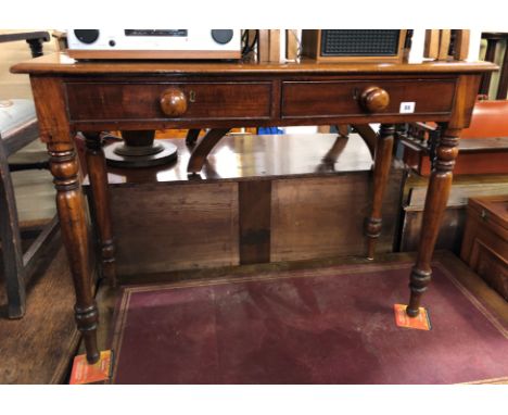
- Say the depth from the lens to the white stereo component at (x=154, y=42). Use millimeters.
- 1407 mm
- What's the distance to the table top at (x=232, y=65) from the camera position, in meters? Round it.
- 1.43 m
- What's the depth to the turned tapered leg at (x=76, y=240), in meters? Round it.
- 1.50 m
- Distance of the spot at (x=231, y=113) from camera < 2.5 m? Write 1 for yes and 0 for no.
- 1
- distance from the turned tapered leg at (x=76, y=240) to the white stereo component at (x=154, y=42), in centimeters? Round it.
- 49 cm
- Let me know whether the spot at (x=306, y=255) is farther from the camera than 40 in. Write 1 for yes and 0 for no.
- 1
